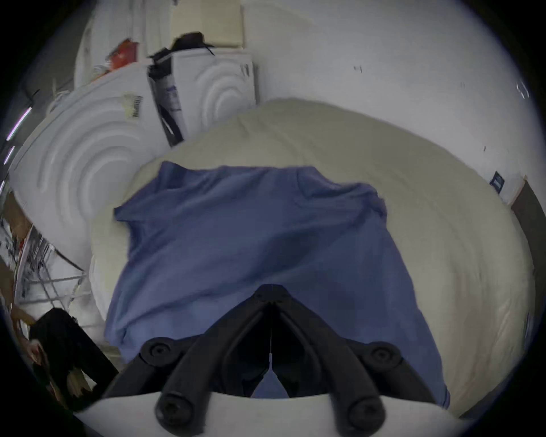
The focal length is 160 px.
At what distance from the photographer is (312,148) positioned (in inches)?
12.41

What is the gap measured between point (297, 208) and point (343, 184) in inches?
3.59

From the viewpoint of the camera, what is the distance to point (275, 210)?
8.25 inches

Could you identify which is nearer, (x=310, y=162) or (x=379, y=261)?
(x=379, y=261)

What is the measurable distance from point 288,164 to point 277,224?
134 millimetres

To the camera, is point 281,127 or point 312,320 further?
point 281,127

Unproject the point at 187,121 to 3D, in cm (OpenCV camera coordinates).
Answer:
(-33.1, -37.7, 49.0)

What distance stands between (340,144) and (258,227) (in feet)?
0.944

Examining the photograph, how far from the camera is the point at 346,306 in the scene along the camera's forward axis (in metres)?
0.132

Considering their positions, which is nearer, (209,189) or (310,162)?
(209,189)

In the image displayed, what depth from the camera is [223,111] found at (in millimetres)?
626

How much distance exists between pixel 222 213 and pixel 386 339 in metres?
0.245

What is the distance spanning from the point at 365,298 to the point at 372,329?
34mm

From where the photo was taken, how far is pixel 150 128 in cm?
36.6

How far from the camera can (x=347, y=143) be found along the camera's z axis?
338 mm

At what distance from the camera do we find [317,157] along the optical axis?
0.293 meters

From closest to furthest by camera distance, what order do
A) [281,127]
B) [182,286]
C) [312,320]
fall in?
[312,320]
[182,286]
[281,127]

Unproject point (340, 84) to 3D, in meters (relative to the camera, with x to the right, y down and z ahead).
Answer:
(0.376, -0.757, 0.641)

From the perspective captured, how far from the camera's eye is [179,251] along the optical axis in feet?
0.575

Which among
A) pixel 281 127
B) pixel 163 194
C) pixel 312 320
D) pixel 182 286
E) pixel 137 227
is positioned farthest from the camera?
pixel 281 127

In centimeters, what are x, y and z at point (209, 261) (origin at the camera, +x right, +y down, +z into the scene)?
(-7.2, 4.8, 16.6)

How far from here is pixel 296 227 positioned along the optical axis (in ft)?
0.618

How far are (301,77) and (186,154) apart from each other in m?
0.864
